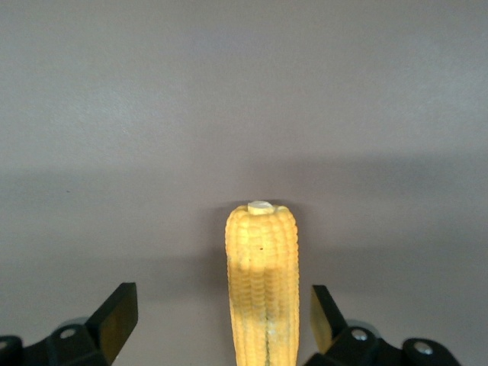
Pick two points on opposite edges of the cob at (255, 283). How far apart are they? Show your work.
Physical size ≈ 4.4 cm
Edge pixels: (229, 285), (298, 282)
Size in the image = √((298 − 229)² + (285 − 282)²) = 69 px
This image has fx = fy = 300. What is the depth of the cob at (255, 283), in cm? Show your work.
Depth = focal length × physical size ÷ size in the image = 300 × 4.4 ÷ 69 = 19.1 cm
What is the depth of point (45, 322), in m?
0.245
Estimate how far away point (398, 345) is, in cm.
23.1
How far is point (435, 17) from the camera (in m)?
0.194
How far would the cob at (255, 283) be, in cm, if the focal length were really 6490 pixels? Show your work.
Depth = focal length × physical size ÷ size in the image = 6490 × 4.4 ÷ 69 = 413.9 cm
